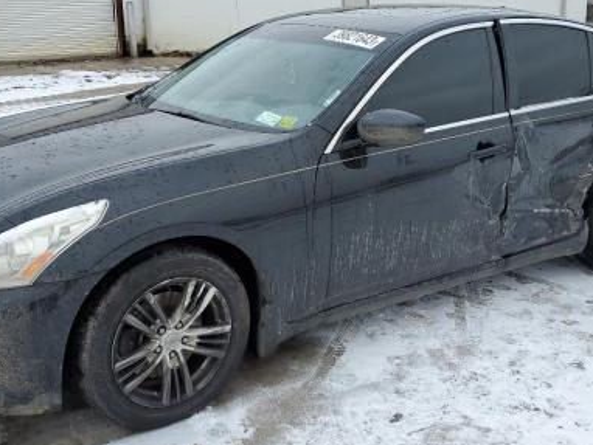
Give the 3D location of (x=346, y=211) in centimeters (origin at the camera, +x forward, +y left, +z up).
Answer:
(348, -22, 5)

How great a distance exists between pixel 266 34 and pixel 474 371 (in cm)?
215

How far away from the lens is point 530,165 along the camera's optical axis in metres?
4.15

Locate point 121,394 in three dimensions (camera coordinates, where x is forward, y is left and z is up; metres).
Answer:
(3.02, 0.67, -0.66)

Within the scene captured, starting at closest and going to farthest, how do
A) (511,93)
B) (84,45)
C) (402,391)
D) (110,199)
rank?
(110,199) → (402,391) → (511,93) → (84,45)

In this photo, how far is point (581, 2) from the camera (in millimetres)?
29817

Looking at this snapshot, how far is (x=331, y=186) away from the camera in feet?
11.3

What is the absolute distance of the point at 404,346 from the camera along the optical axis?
387 centimetres

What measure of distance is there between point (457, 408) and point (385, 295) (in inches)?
25.7

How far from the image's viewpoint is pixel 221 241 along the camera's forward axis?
3.17 metres

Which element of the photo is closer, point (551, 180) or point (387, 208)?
point (387, 208)

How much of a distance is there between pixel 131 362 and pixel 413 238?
4.81 feet

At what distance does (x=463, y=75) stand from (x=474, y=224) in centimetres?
75

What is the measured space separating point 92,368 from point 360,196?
137cm

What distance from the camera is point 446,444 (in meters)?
3.09

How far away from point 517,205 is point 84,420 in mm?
2394

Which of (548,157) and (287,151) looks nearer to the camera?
(287,151)

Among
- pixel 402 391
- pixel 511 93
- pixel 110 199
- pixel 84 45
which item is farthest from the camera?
pixel 84 45

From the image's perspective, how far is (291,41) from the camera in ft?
13.7

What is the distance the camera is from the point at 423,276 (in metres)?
3.88

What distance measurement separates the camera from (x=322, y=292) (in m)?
3.52

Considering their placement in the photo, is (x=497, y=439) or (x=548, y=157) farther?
(x=548, y=157)

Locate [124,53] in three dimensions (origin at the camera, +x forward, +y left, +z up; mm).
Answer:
(18973, 4151, 4094)
